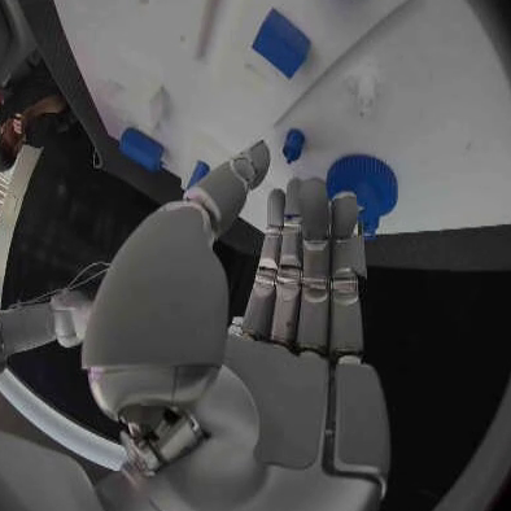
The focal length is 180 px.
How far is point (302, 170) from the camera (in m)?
0.15
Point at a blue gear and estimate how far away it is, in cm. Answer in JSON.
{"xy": [361, 190], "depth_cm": 10.8}
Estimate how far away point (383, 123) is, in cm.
7.4
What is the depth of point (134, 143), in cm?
20.4
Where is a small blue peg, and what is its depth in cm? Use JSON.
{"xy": [293, 144], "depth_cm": 11.3}
